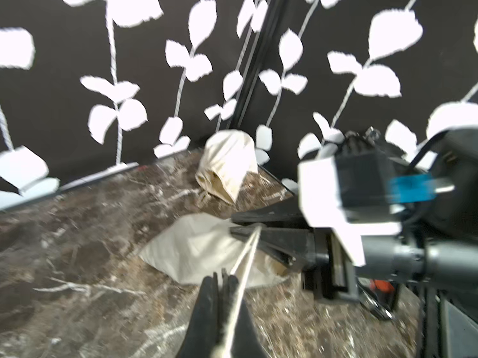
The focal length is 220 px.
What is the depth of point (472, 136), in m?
0.146
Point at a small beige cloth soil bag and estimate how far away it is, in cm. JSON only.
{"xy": [229, 157], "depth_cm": 63.4}
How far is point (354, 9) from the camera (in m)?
0.554
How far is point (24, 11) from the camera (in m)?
0.316
